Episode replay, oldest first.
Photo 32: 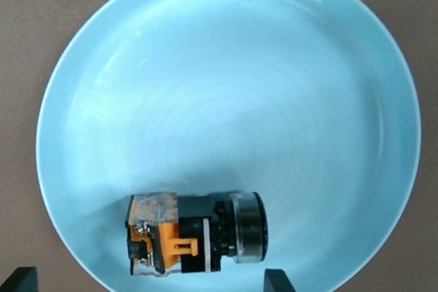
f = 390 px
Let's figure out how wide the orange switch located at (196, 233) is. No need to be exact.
36 mm.

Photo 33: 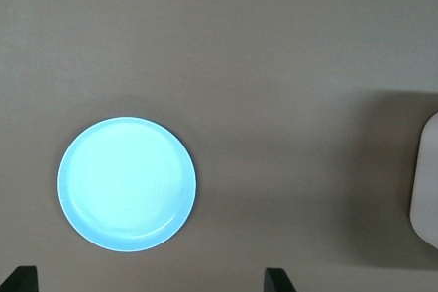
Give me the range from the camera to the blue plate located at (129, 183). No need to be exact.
535 mm.

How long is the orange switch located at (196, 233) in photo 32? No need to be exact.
67 mm.

